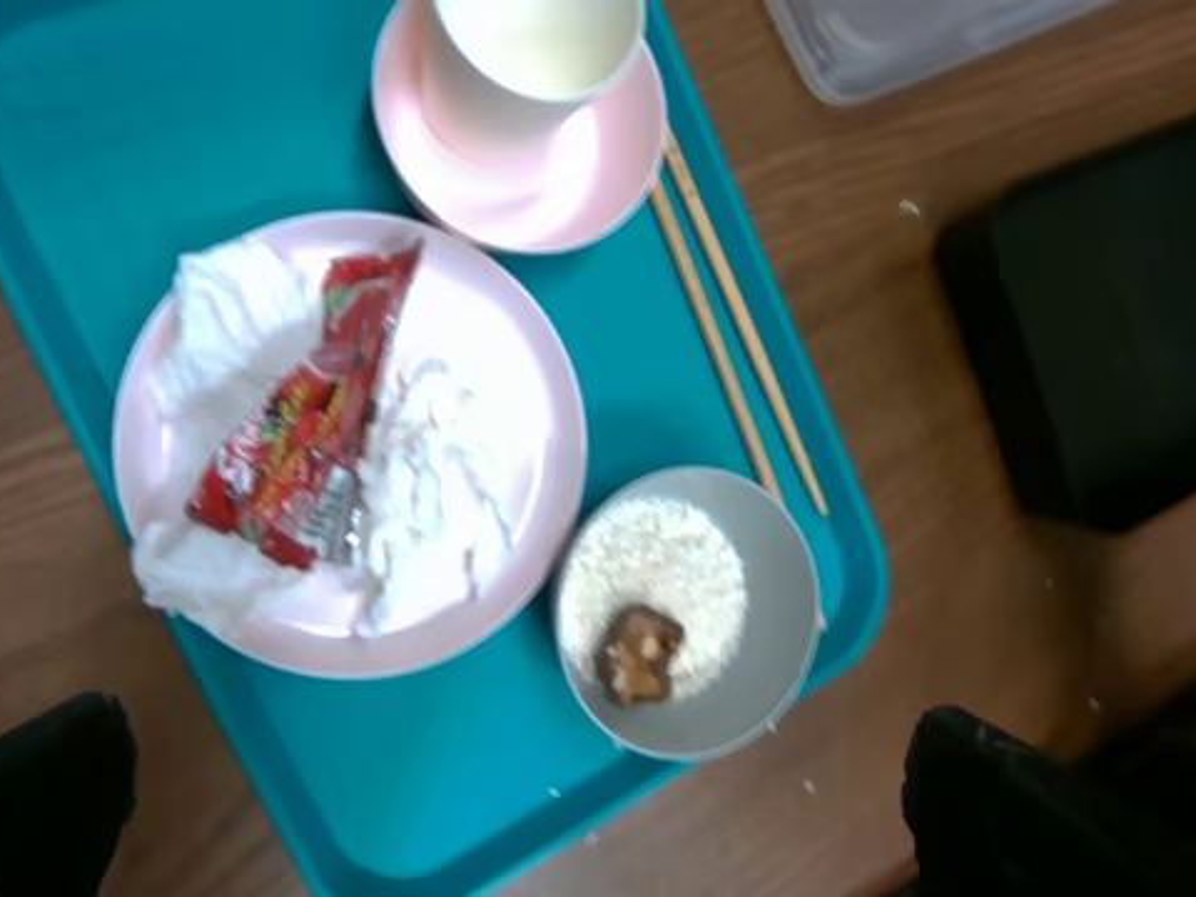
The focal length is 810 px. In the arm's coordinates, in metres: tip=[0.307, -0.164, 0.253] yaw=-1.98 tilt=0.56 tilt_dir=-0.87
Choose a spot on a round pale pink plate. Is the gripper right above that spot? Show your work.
Round pale pink plate: at (474, 322)
Going straight down, the gripper lands at: (359, 561)
Offset right in the picture ≈ 0.048 m
Offset up in the picture ≈ 0.099 m
Picture right, in the arm's axes = (cos(yaw), sin(yaw)) = (cos(-1.98), sin(-1.98)) = (-0.398, -0.917)
Picture up, in the arm's axes = (-sin(yaw), cos(yaw)) = (0.917, -0.398)
Move = offset right × picture right + offset up × picture up = 0.048 × (-0.398, -0.917) + 0.099 × (0.917, -0.398) = (0.072, -0.083) m
Goal = tip + move = (0.307, -0.164) + (0.072, -0.083) = (0.379, -0.247) m
Distance to move = √(0.072² + (-0.083)²) = 0.110 m
Lined up (within 0.02 m)? 0.110 ≥ 0.02, so no
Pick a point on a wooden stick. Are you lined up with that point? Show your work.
Wooden stick: at (806, 474)
Going straight down, the gripper lands at: (359, 561)
Offset right in the picture ≈ 0.217 m
Offset up in the picture ≈ 0.037 m
Picture right, in the arm's axes = (cos(yaw), sin(yaw)) = (cos(-1.98), sin(-1.98)) = (-0.398, -0.917)
Picture up, in the arm's axes = (-sin(yaw), cos(yaw)) = (0.917, -0.398)
Move = offset right × picture right + offset up × picture up = 0.217 × (-0.398, -0.917) + 0.037 × (0.917, -0.398) = (-0.052, -0.214) m
Goal = tip + move = (0.307, -0.164) + (-0.052, -0.214) = (0.255, -0.378) m
Distance to move = √((-0.052)² + (-0.214)²) = 0.220 m
Lined up (within 0.02 m)? 0.220 ≥ 0.02, so no
